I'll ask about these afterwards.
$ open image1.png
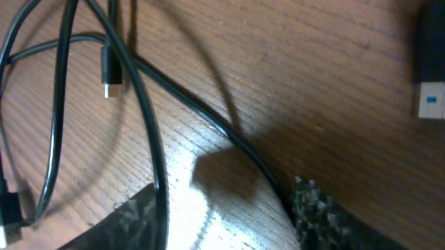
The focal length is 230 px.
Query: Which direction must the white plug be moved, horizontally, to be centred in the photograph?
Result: left
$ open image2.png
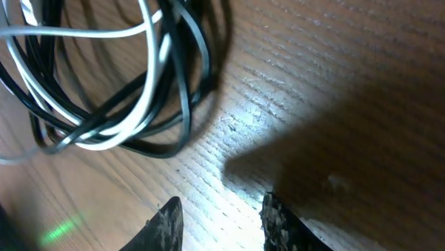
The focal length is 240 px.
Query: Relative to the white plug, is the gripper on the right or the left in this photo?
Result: right
